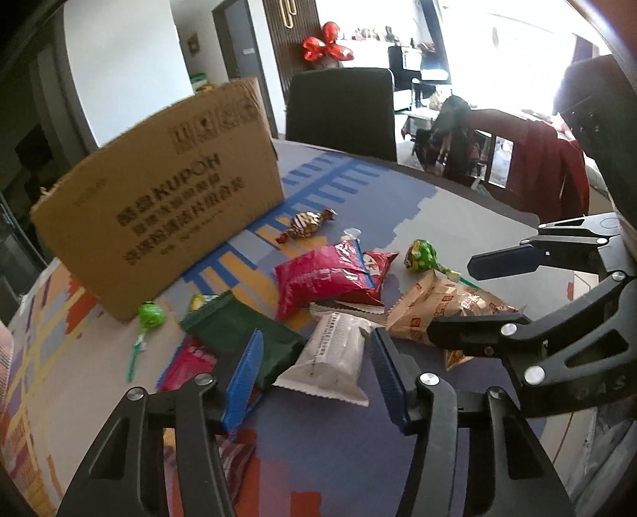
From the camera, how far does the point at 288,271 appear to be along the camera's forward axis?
0.179m

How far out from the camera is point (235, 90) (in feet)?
0.524

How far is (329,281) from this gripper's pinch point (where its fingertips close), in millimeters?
39

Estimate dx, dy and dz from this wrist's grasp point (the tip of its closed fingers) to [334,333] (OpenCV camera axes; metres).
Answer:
(0.011, 0.000, 0.002)

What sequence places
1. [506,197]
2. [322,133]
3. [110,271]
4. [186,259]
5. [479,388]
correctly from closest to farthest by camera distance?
[479,388], [110,271], [186,259], [506,197], [322,133]

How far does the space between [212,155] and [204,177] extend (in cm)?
2.1

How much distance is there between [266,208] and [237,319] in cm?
14.1

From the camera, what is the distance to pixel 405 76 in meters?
2.517

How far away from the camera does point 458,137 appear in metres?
0.427

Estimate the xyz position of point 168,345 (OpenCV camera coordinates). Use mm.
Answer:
(-125, 64, 173)

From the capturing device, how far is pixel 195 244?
21.7cm

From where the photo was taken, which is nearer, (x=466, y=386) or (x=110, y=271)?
(x=466, y=386)

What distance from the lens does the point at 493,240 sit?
19.6 cm

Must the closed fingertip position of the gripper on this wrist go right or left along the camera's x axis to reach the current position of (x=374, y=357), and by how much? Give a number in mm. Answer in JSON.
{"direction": "right", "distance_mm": 27}

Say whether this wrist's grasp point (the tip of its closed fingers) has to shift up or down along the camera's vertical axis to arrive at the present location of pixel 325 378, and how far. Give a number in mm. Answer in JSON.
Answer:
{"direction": "down", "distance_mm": 20}

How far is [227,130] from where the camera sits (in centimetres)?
17.8

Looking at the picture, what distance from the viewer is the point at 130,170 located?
13.5 cm

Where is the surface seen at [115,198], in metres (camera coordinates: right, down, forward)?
(-0.154, -0.056, 0.136)

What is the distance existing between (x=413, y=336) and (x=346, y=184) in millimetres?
210

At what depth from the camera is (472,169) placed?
1.592 feet

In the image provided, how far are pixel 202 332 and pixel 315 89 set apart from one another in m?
0.783

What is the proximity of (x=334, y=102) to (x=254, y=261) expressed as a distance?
64.8 cm

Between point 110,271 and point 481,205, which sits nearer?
point 110,271

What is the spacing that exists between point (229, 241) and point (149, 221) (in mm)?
94

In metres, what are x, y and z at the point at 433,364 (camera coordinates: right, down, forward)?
(0.076, 0.061, 0.136)

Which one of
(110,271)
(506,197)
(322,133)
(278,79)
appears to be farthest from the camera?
(278,79)

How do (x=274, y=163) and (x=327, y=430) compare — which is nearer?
(x=327, y=430)
